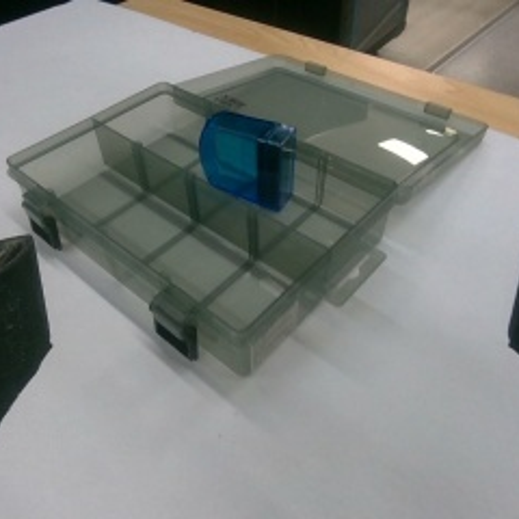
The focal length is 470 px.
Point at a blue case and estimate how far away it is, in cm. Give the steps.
Location: (249, 158)
Endpoints: (199, 151), (294, 170)
Size in the image = sqrt((294 - 199)^2 + (170 - 151)^2) = 97 px
Physical size: about 6.1 cm
Depth = focal length * physical size / size in the image = 470 * 6.1 / 97 = 29.6 cm
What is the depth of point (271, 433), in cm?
20.6
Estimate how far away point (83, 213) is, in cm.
31.2
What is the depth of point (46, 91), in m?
0.435
